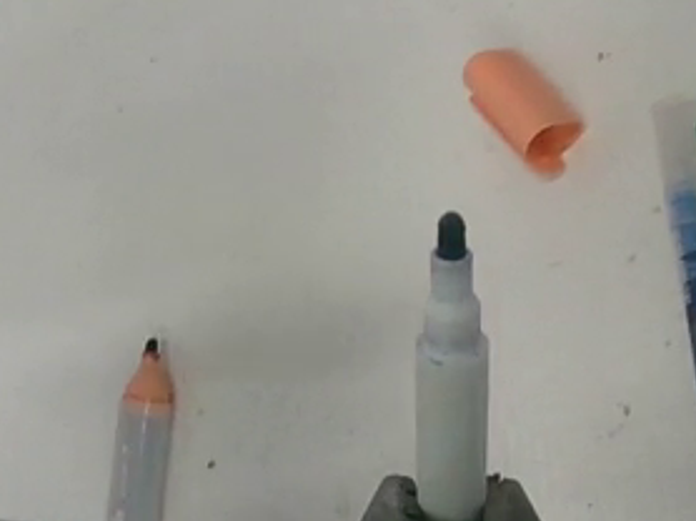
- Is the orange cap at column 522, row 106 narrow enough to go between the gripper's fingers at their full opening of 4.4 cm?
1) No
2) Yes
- 2
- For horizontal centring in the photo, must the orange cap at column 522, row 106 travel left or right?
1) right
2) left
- 2
